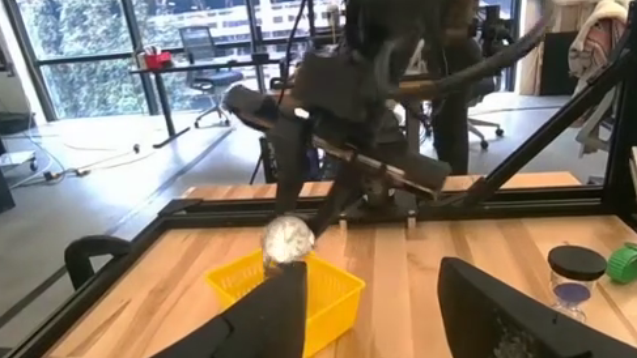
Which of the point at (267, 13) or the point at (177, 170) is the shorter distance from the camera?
The point at (177, 170).
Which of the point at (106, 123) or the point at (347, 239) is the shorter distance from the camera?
The point at (347, 239).
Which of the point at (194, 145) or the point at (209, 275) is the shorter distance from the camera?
The point at (209, 275).
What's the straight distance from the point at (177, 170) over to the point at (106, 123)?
6.0 feet.
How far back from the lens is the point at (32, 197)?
11.6 feet.
